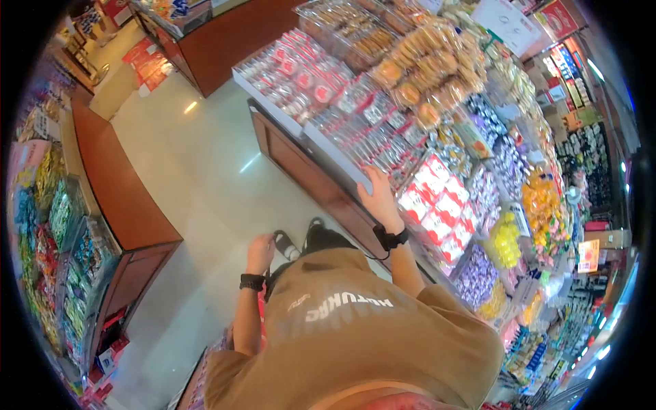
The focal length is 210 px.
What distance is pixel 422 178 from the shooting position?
635mm

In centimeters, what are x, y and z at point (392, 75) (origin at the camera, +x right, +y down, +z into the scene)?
(20.3, -38.2, 53.6)

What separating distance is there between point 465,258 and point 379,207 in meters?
0.684

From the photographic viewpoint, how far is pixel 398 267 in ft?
1.479

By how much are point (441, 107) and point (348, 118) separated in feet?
1.034

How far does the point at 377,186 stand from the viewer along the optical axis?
479mm

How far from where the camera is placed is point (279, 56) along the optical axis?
23.81 inches

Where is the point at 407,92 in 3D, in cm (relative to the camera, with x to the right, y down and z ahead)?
(25.9, -34.1, 56.2)

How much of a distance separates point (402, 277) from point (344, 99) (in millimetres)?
532

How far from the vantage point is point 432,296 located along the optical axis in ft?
1.066

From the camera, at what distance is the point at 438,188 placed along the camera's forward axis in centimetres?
64.2

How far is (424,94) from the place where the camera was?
57.2 centimetres

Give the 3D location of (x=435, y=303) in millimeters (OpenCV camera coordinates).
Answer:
(196, 184, 303)

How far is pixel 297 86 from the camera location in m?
0.650

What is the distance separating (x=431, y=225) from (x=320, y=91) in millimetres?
566

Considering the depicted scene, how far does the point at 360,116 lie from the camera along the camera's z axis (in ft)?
2.095

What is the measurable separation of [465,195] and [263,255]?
72.4 centimetres

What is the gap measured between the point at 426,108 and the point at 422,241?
1.636 feet
